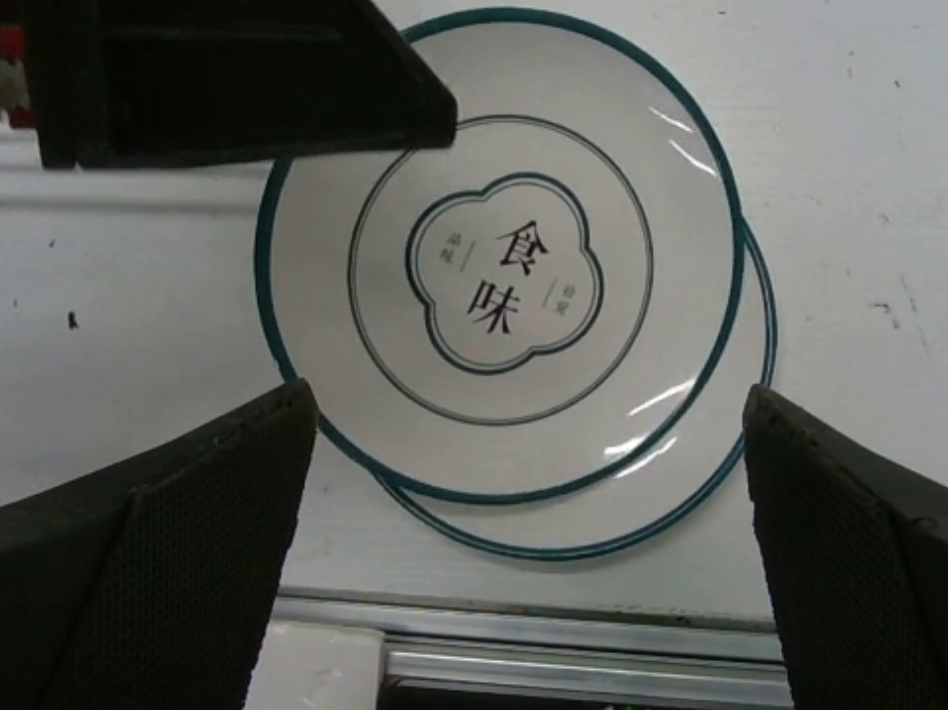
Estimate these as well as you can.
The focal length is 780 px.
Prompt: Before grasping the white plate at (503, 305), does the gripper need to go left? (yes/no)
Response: yes

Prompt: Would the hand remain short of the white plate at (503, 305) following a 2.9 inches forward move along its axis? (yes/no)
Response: yes

